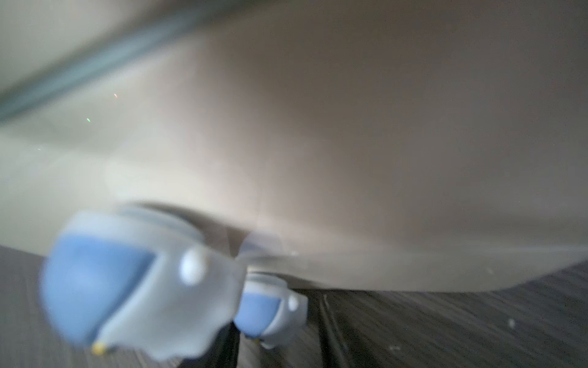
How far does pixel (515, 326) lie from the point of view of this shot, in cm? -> 7.5 centimeters
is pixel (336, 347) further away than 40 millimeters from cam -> Yes
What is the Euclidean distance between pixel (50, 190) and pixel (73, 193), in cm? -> 0.5 centimeters
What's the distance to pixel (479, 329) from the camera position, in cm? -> 7.8 centimeters
